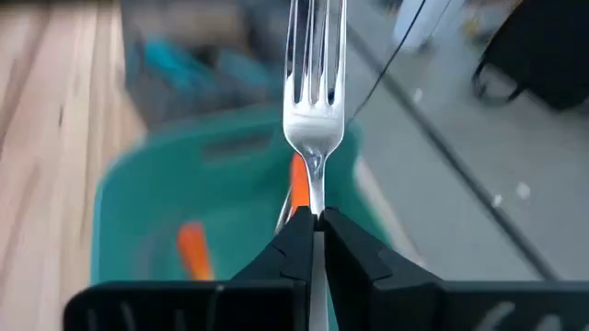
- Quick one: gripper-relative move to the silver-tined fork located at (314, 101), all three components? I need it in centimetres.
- Left 0.3 cm, up 3.9 cm and forward 1.5 cm.
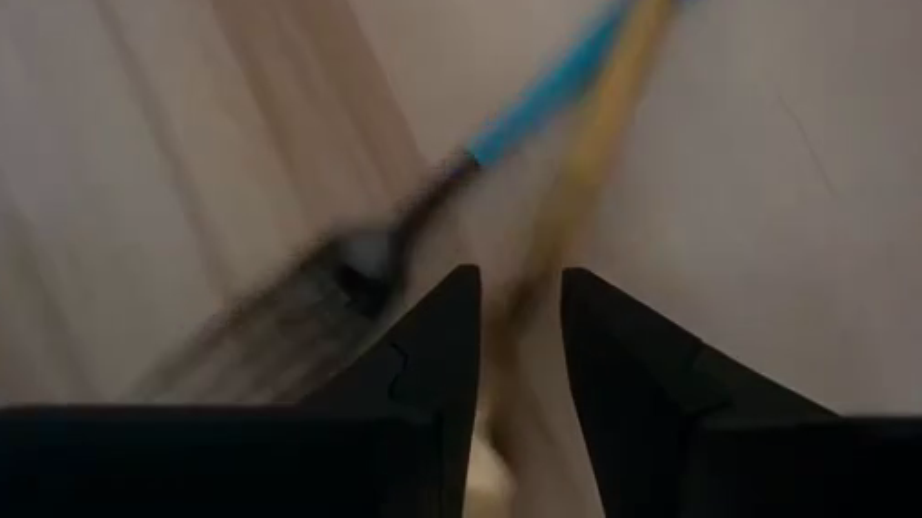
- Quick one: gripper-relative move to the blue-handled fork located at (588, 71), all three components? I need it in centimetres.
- Right 1.2 cm, up 3.8 cm and forward 2.5 cm.
